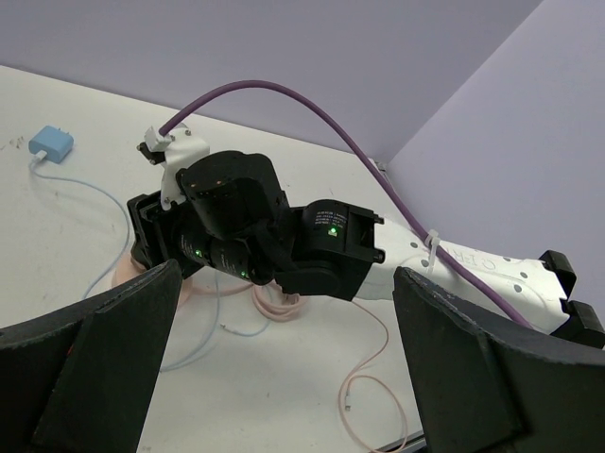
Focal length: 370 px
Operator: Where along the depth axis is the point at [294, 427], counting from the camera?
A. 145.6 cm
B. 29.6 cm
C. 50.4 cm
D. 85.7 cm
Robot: C.
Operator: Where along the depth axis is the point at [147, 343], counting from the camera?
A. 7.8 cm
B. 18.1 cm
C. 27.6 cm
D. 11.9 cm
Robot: D.
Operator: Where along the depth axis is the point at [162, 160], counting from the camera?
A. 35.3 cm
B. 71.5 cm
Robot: A.
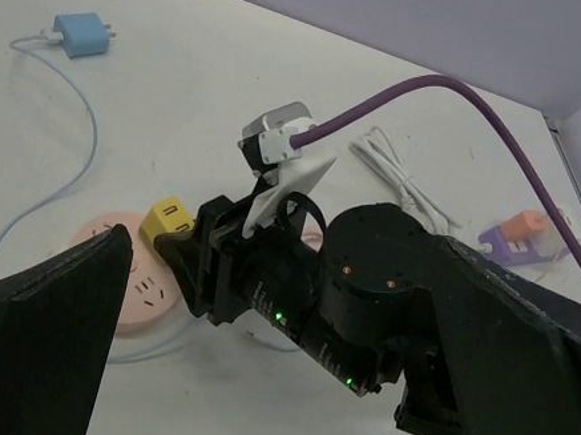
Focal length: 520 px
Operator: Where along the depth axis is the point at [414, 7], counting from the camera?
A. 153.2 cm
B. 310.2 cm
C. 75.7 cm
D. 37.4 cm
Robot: C.
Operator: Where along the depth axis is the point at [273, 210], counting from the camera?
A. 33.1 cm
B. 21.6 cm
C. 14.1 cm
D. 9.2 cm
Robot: A.
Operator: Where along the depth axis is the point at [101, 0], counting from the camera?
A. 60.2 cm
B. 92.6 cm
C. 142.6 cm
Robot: A.
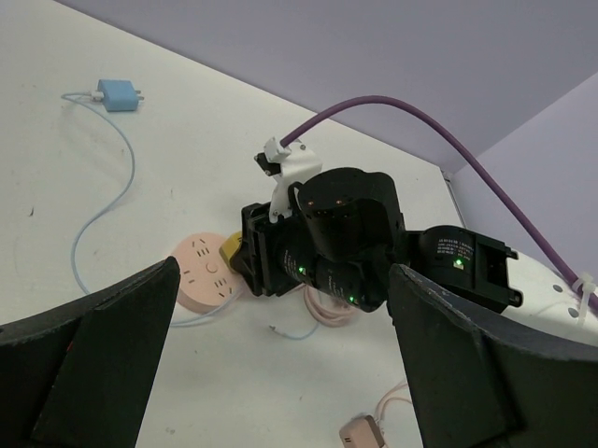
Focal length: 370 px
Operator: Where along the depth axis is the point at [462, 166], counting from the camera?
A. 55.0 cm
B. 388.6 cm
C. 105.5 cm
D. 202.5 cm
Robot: C.
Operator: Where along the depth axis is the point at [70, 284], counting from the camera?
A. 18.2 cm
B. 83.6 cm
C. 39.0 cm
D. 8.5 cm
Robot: C.
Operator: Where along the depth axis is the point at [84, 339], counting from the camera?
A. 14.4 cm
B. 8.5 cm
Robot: B.
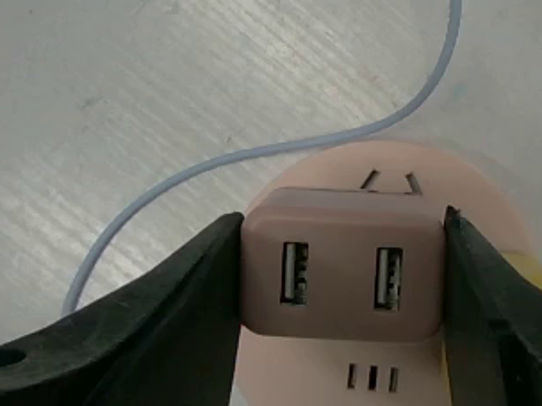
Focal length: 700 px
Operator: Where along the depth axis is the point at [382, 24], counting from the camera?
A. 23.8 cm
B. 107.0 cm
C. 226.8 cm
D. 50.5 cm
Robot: A.
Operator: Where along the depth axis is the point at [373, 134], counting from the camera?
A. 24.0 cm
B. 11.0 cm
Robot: A.
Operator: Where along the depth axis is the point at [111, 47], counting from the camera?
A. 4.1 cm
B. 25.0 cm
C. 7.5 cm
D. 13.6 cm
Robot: B.
